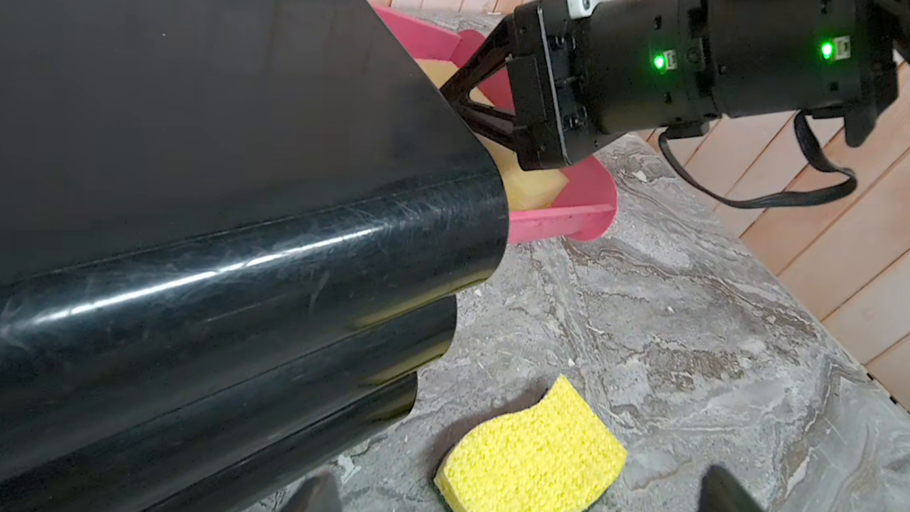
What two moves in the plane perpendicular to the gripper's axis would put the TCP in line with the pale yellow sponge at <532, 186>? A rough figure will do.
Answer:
It's 0.01 meters to the right and 0.05 meters down.
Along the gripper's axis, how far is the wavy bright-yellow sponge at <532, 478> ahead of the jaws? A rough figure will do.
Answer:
Something like 0.14 meters.
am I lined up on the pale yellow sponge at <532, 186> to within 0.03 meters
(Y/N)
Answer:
N
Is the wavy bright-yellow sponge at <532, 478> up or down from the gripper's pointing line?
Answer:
The gripper should go down.
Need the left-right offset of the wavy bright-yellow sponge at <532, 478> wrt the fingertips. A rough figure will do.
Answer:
Roughly 0.01 meters to the right.
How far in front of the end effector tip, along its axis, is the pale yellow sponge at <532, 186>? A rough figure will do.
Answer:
About 0.20 meters.
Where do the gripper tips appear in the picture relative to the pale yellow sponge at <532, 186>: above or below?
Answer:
The gripper tips appear below the pale yellow sponge at <532, 186> in the picture.
